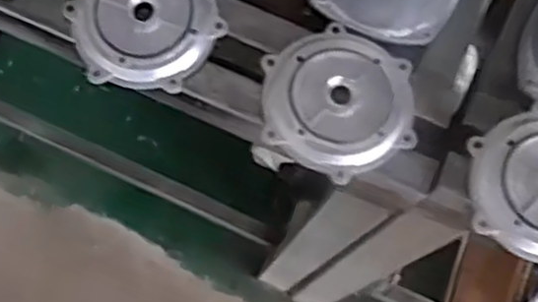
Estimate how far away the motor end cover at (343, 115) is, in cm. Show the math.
Opposite edges: (260, 106), (414, 106)
True size ≈ 13.1 cm
Size in the image = 414 - 260 = 154 px
Focal length ≈ 750 px
Distance = focal length * true size / size in the image = 750 * 13.1 / 154 = 63.8 cm
